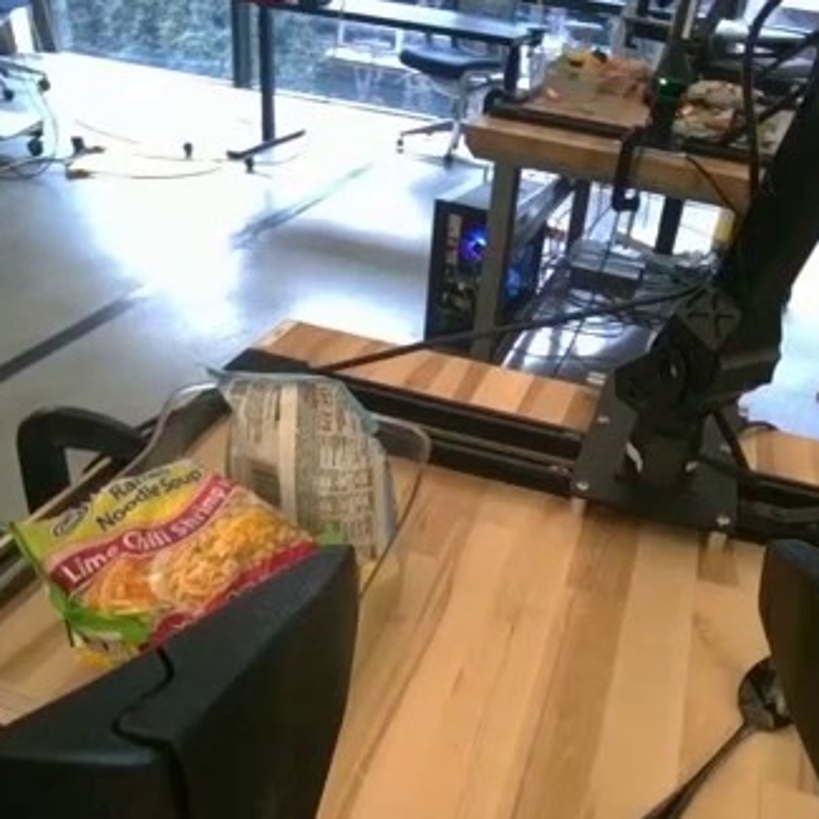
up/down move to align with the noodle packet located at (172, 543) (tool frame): Down 13.6 centimeters
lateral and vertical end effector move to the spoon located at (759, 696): Right 14.4 centimeters, then down 25.4 centimeters
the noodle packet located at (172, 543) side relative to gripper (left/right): Left
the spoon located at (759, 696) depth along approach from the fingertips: 30.7 centimeters
